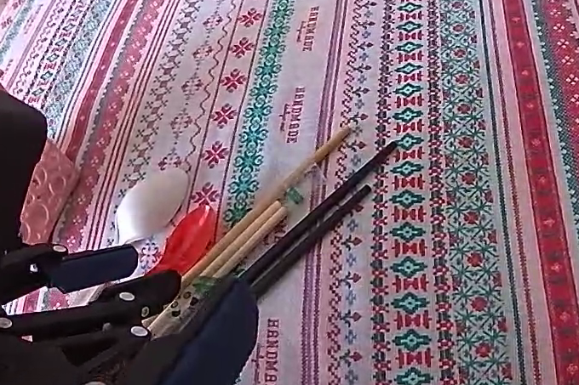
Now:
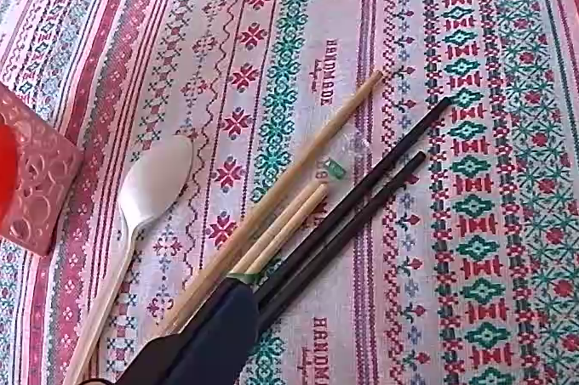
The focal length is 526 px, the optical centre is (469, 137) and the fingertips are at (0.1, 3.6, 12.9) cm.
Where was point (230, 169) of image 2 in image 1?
[207, 192]
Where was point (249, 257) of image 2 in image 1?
[217, 264]
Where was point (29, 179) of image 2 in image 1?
[32, 189]
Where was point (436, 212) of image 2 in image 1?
[375, 236]
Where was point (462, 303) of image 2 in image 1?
[392, 312]
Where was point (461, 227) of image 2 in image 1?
[396, 249]
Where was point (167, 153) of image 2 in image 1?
[166, 183]
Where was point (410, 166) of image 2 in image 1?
[357, 196]
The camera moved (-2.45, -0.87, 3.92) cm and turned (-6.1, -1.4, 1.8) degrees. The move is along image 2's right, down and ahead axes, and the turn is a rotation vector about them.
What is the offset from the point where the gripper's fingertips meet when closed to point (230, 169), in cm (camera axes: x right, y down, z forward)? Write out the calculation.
Same point in image 1: (207, 192)
Lens distortion: too large to triangulate
Estimated depth ≈ 23.4 cm
Right of the camera ≈ -11.5 cm
Down from the camera ≈ 1.5 cm
From the fingertips = (right, down, depth) - fingertips = (-11.5, 1.5, 23.4) - (0.1, 3.6, 12.9) = (-11.6, -2.1, 10.5) cm
Would closing now pinch that exact spot? no
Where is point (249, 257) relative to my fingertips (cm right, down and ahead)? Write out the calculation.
Same point in image 1: (217, 264)
Lens distortion: too large to triangulate
Estimated depth ≈ 20.8 cm
Right of the camera ≈ -9.5 cm
Down from the camera ≈ 5.1 cm
From the fingertips = (right, down, depth) - fingertips = (-9.5, 5.1, 20.8) - (0.1, 3.6, 12.9) = (-9.6, 1.5, 7.9) cm
Would closing now pinch that exact spot? no
